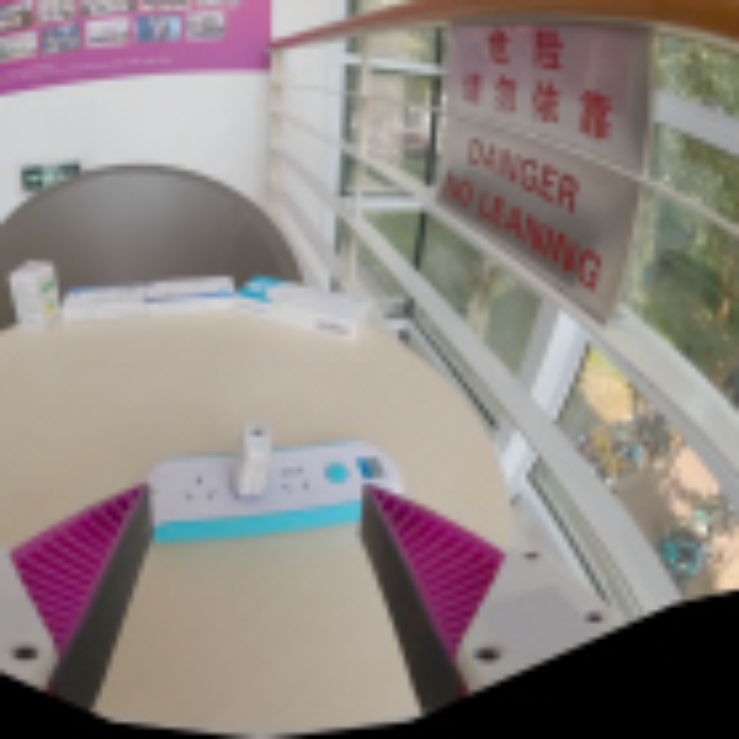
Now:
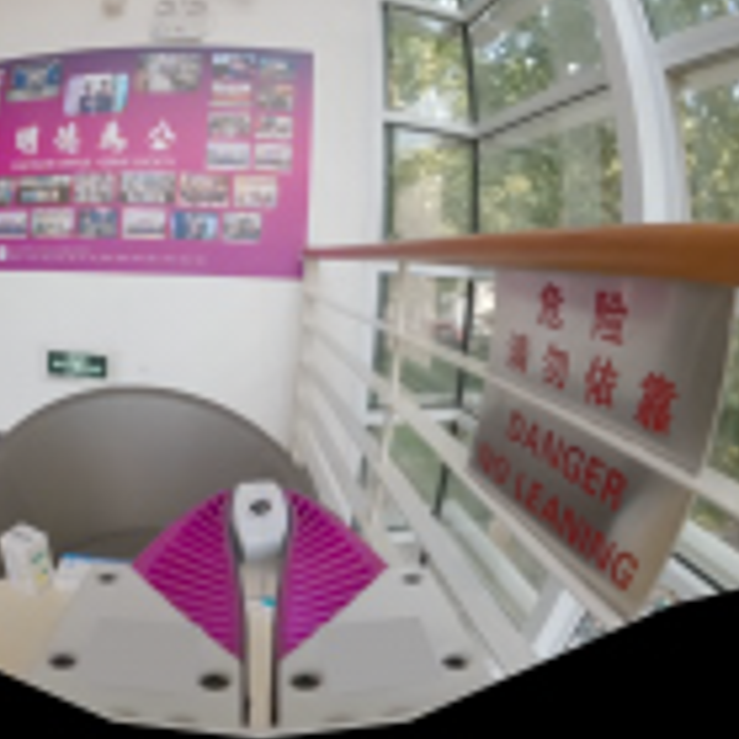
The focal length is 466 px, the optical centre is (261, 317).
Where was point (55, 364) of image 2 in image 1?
[30, 179]
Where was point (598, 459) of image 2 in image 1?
[550, 168]
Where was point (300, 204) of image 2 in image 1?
[263, 1]
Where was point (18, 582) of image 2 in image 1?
[29, 321]
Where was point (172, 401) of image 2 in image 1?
[151, 175]
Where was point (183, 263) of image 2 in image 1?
[148, 64]
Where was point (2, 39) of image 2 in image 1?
out of view
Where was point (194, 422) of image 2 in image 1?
[174, 191]
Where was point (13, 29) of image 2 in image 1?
out of view
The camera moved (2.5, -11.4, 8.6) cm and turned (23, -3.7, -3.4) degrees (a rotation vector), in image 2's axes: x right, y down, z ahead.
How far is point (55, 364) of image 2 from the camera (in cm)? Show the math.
Same point in image 1: (30, 179)
Lens distortion: too large to triangulate
Depth ≈ 231.2 cm
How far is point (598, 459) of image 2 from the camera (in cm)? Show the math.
Same point in image 1: (550, 168)
Lens distortion: too large to triangulate
Depth ≈ 36.1 cm
